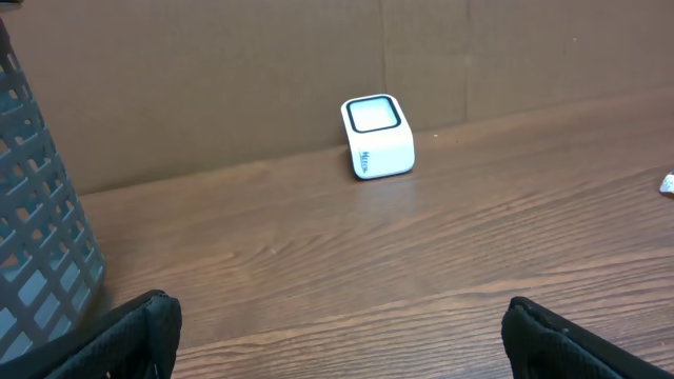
Of the point at (130,328) and the point at (350,239), the one farther from the camera is the point at (350,239).
Going straight from the point at (232,284) to the point at (497,274) covers 26.0 cm.
The straight-line distance between the point at (586,324) and the point at (350,239) is 22.4 cm.
The point at (232,284) sits 35.4 cm from the camera.
The estimated depth of the point at (497,274) from the camera is 31.3 cm.
Of the point at (268,123) and the point at (648,314), the lower depth value goes to the point at (648,314).
Measured from the camera, the point at (586,324) is 25.9 cm away.
